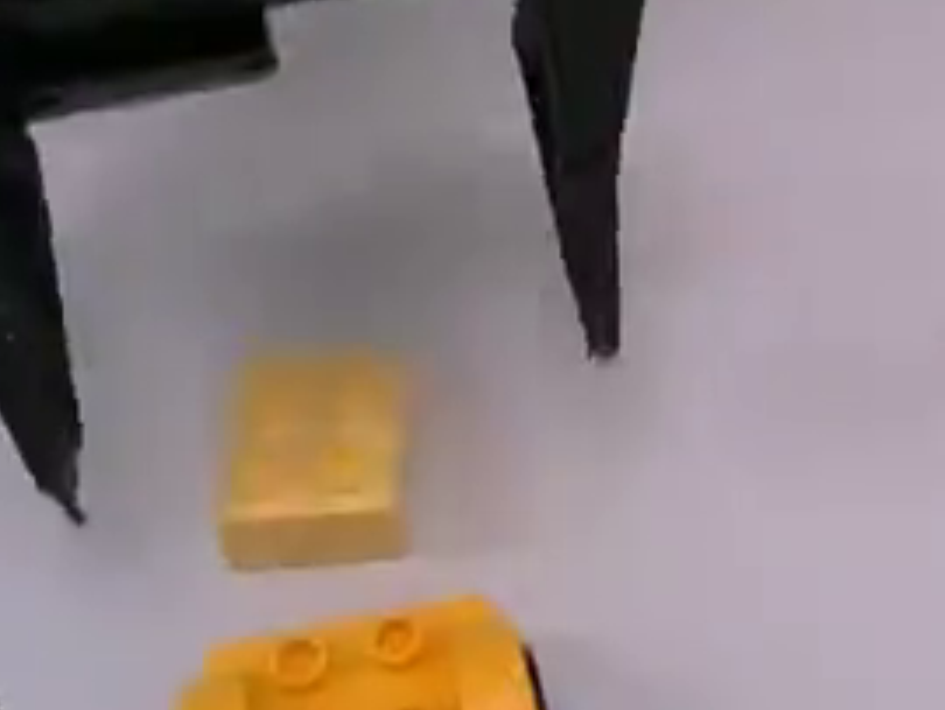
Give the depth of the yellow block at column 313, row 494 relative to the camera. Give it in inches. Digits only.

10.0

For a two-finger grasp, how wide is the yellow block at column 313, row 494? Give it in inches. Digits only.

1.2

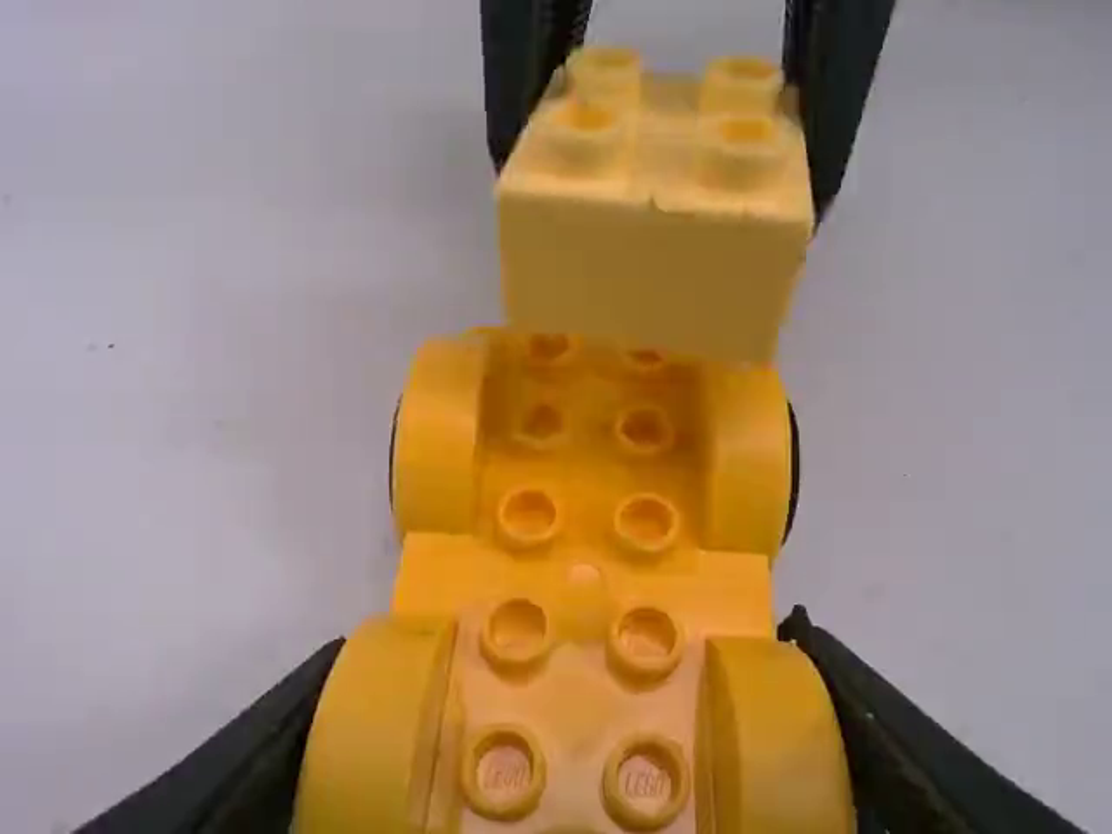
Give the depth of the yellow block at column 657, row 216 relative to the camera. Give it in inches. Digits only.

2.6

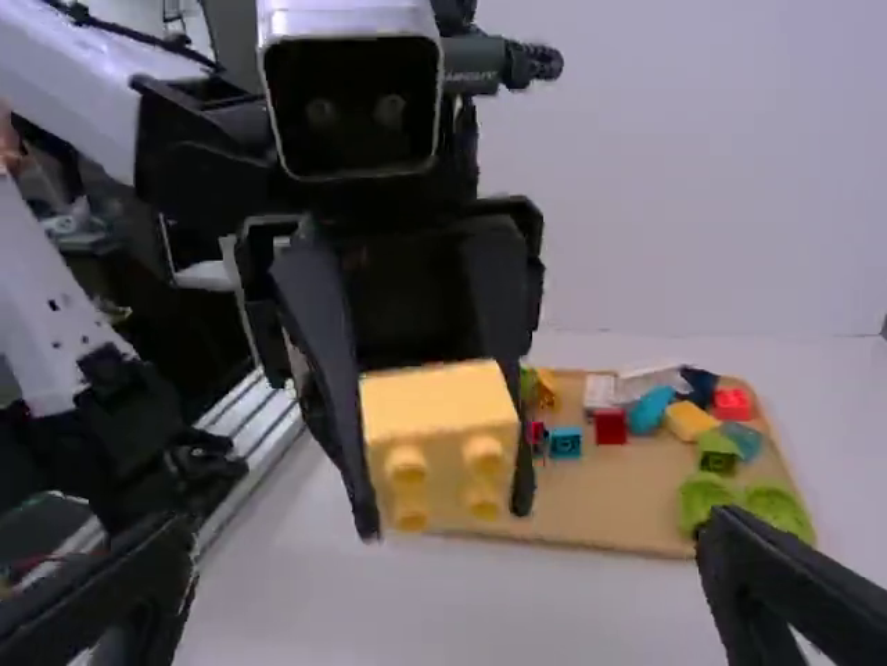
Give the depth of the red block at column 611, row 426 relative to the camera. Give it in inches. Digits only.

22.1

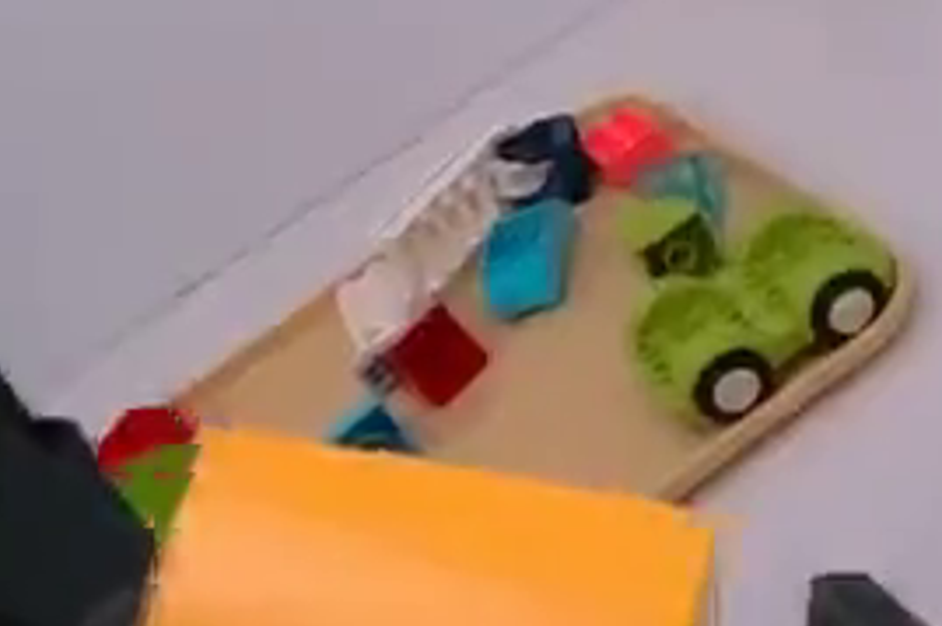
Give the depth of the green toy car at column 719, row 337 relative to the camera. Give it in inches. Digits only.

18.6

